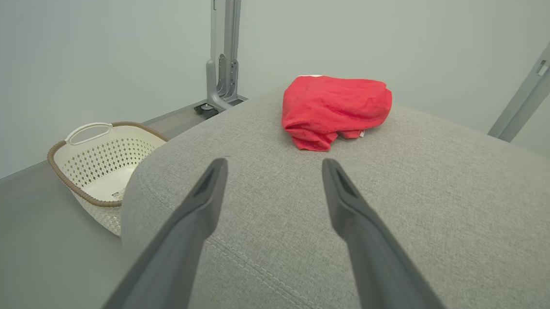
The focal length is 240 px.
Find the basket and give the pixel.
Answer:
(103,161)

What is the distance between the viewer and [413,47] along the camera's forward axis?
2.335 ft

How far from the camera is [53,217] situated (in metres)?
0.50

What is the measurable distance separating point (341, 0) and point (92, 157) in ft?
2.92

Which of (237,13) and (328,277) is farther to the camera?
(237,13)

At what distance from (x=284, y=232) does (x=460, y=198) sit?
210 millimetres

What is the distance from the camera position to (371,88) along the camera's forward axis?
1.213 feet

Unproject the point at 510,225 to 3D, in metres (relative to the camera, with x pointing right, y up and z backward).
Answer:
(0.250, -0.075, -0.246)

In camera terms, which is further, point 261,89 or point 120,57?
point 261,89

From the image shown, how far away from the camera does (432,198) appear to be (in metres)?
0.27

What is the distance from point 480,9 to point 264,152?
735mm

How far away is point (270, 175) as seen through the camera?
0.882ft

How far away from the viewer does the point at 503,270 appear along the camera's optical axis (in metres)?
0.21

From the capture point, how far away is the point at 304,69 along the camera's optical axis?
90.5cm

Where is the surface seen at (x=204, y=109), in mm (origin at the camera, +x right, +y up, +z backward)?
(-299, 196, -1002)

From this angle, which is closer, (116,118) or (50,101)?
(50,101)

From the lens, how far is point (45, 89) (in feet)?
1.68

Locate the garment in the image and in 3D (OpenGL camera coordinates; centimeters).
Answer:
(337, 108), at (8.6, 6.4, -32.5)

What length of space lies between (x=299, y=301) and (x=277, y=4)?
0.94 meters
